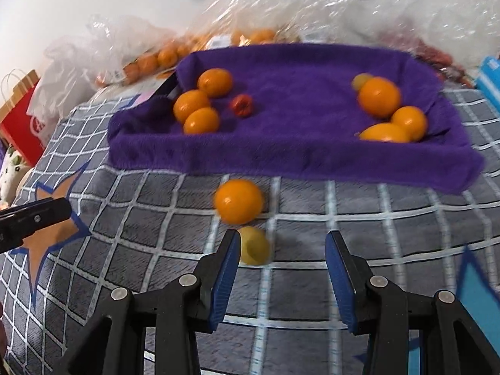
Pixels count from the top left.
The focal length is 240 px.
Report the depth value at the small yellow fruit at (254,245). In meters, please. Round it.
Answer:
The small yellow fruit at (254,245) sits about 0.14 meters away.
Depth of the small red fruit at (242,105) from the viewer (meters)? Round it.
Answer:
About 0.23 meters.
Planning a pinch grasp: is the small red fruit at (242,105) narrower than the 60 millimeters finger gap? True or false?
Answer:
true
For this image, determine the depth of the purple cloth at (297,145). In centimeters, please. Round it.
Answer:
The depth is 17 centimeters.
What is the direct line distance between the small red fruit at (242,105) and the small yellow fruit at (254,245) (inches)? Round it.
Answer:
It comes to 6 inches.
